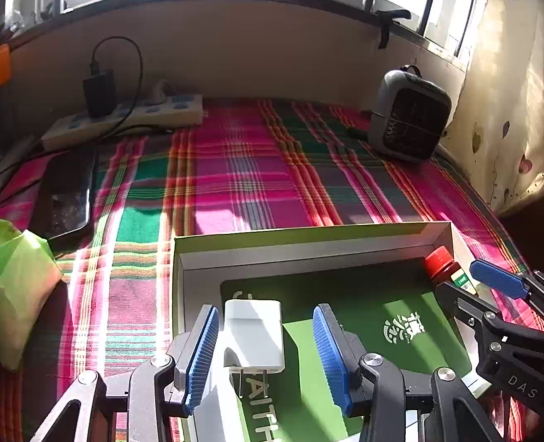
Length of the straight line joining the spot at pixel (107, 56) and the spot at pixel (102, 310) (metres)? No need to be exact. around 0.40 meters
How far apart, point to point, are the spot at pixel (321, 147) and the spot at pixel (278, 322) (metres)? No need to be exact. around 0.25 meters
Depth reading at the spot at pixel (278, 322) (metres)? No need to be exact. around 0.13 meters
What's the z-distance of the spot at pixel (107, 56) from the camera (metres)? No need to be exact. around 0.29 meters
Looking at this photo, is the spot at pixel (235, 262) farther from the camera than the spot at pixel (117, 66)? no
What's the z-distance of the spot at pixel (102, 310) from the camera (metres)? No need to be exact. around 0.14 meters
